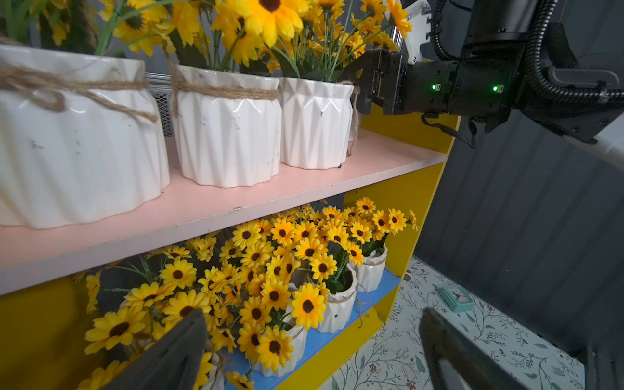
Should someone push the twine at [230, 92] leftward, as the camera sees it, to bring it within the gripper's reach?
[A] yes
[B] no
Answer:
B
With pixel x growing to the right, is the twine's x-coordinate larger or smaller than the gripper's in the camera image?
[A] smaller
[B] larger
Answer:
A
